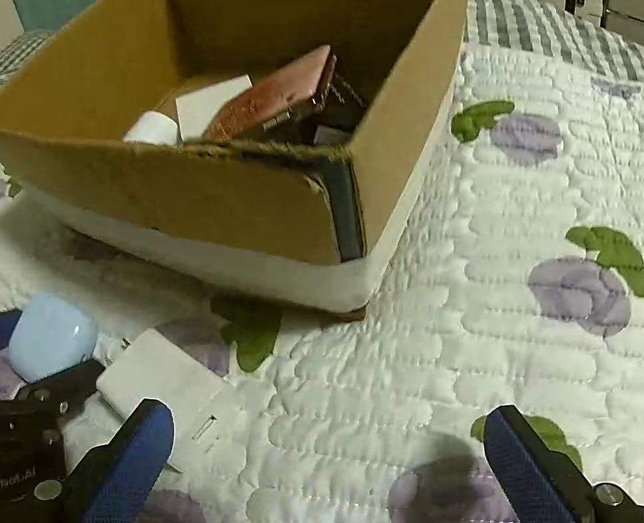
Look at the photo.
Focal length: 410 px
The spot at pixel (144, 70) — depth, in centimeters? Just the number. 26.5
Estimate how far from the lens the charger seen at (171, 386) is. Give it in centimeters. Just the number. 15.1
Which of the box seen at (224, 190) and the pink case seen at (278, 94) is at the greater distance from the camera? pink case
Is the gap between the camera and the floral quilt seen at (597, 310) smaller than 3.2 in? No.
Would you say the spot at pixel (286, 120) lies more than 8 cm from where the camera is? Yes.
